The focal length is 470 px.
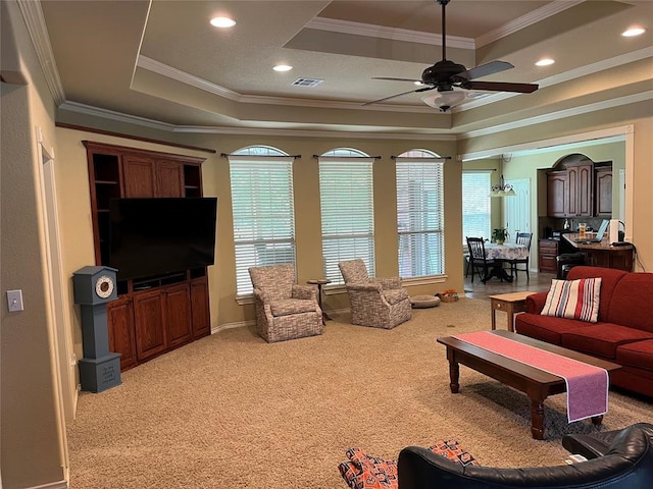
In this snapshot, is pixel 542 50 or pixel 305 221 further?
pixel 305 221

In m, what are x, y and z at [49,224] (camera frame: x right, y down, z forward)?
(-2.24, -0.16, 3.81)

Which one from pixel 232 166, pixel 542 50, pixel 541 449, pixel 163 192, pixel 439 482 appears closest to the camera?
pixel 439 482

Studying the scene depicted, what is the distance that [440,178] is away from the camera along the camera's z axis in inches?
317

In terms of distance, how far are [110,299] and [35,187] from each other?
2.02 m

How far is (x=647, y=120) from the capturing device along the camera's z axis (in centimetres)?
535

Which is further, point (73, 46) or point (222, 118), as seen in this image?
point (222, 118)

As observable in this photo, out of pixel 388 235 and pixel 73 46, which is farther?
pixel 388 235

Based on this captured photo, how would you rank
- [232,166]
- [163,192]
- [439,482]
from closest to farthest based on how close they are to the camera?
[439,482] < [163,192] < [232,166]

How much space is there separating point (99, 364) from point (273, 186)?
344 centimetres

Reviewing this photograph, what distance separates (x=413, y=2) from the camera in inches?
149

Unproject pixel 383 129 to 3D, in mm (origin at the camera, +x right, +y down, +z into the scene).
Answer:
(871, -1765, 7227)

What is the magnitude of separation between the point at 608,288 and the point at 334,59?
345 centimetres

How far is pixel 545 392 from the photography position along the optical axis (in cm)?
310

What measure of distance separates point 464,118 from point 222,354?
4907 millimetres

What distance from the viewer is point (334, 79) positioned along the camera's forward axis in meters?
5.29

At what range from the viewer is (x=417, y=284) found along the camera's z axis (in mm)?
7910

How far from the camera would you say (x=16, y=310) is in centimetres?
264

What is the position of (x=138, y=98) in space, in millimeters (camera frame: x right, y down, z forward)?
(-1866, -1452, 4660)

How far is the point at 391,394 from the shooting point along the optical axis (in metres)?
4.08

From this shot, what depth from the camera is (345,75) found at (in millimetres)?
5098

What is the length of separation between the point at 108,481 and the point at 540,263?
1042 cm

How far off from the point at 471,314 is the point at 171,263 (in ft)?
14.2
